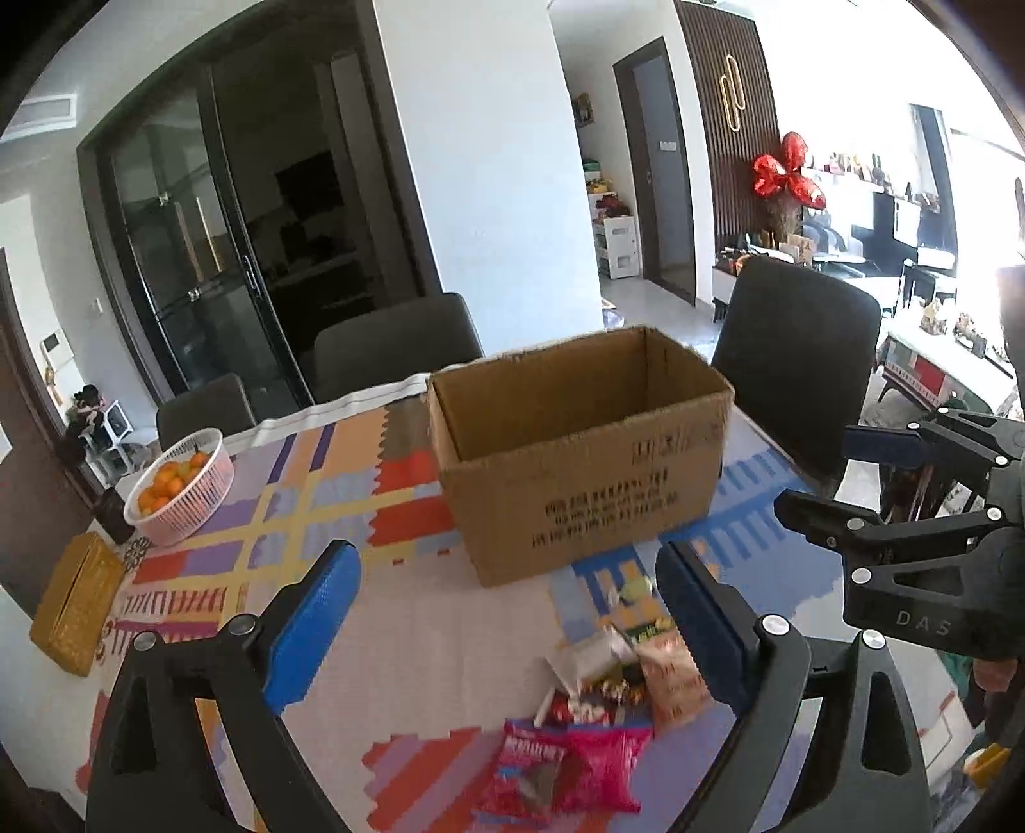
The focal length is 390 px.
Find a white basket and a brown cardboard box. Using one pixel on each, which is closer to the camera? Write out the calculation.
White basket: pixel (197, 502), depth ~ 47.3 cm
Brown cardboard box: pixel (574, 449), depth ~ 25.8 cm
Compare the depths: 25.8 < 47.3
Closer: brown cardboard box
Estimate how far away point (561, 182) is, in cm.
118.5
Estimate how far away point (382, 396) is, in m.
0.694
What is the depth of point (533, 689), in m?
0.256
